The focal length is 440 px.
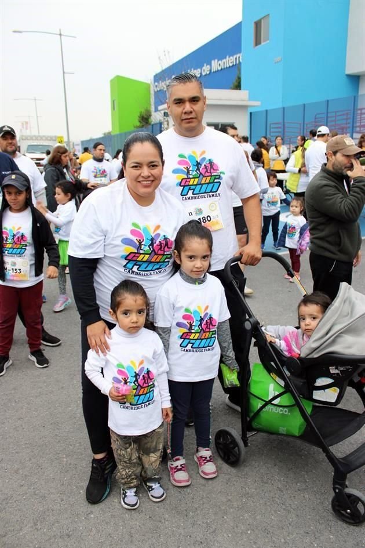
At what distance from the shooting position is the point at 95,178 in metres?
8.28

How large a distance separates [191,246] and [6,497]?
175 centimetres

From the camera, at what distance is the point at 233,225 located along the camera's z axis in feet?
9.19

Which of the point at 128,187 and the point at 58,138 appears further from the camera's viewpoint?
the point at 58,138

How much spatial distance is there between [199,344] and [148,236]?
0.67 meters

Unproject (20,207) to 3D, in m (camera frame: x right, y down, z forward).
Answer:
(-1.43, -0.58, 3.90)

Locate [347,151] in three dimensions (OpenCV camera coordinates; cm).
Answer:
(119, -88, 318)

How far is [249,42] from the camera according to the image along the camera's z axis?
79.1ft

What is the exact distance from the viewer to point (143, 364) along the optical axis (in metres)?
2.27

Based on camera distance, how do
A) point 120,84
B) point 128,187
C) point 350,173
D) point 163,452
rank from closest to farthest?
point 128,187 → point 163,452 → point 350,173 → point 120,84

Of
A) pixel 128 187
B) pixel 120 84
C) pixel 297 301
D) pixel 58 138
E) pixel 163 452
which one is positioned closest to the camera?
pixel 128 187

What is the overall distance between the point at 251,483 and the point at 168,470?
50 cm

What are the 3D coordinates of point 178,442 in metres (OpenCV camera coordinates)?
(-0.02, 0.99, 2.58)

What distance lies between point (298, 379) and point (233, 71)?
32.6 m

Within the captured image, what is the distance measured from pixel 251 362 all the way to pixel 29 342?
2080 millimetres

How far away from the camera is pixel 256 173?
23.4 ft

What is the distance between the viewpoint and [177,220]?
2396 mm

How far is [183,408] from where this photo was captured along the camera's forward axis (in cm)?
252

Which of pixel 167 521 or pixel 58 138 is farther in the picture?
pixel 58 138

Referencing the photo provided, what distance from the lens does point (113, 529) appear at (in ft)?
7.34

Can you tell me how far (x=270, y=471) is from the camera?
8.68 feet

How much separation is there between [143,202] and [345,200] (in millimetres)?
1678

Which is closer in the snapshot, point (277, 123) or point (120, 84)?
point (277, 123)
